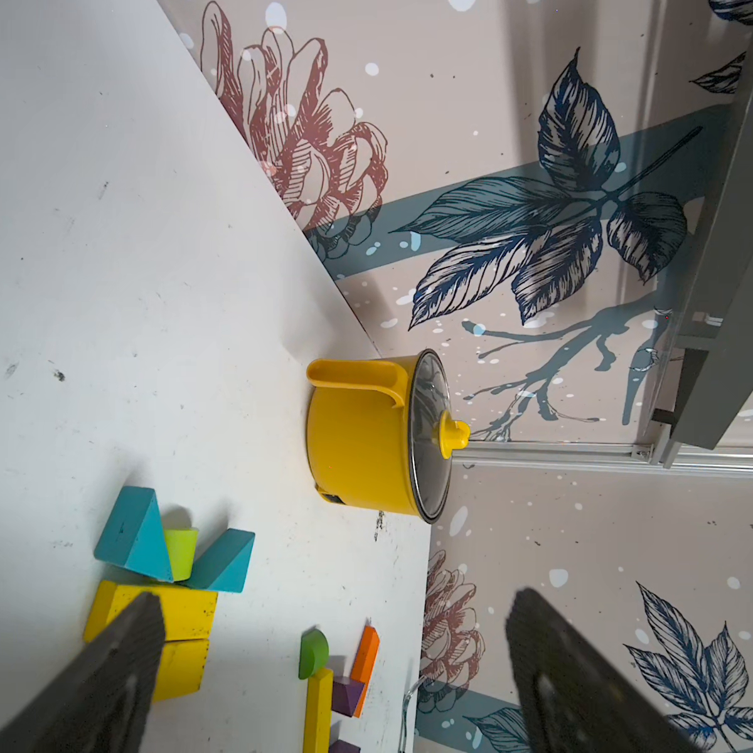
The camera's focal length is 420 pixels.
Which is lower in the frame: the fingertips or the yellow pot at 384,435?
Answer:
The fingertips.
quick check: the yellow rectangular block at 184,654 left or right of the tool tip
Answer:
Left.
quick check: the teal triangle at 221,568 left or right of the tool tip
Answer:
Left.
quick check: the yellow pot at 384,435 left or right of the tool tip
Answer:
Right.
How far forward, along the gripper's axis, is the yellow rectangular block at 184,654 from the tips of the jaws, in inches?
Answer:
4 inches.
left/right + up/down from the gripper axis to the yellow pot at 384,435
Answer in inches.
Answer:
Right 2 inches, down 6 inches.
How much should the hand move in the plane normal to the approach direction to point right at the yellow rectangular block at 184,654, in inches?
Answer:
Left 4 inches, down 8 inches.
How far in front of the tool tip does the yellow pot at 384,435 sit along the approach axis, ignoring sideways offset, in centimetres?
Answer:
27 centimetres.
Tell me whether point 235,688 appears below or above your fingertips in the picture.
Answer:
Below.
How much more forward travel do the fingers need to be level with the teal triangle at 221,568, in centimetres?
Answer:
15 centimetres.
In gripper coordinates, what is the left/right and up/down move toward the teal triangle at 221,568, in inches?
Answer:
Left 3 inches, down 7 inches.
